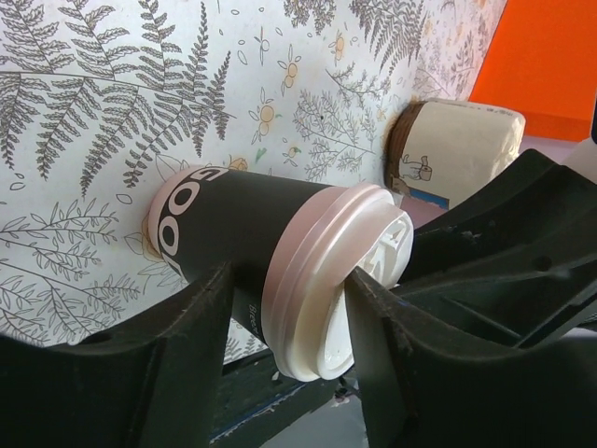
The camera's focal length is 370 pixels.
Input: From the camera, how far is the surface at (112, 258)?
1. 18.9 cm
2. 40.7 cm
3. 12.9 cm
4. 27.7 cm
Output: 1
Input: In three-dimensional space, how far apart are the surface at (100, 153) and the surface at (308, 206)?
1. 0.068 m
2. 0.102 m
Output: 2
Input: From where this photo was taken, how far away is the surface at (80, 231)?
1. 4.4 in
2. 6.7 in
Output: 2
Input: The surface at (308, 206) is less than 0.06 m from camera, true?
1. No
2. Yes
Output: 1
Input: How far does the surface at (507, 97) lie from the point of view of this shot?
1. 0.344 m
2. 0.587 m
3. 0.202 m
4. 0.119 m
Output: 2
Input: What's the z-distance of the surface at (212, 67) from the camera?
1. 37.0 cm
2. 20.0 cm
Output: 2
